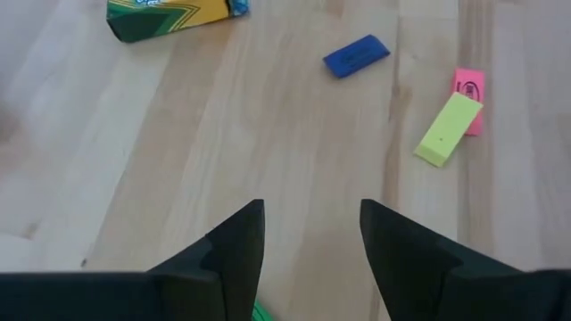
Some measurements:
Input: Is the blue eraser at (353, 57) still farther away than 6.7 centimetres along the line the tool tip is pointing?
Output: yes
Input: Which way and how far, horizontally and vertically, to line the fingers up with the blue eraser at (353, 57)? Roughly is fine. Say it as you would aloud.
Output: right: four centimetres / up: six centimetres
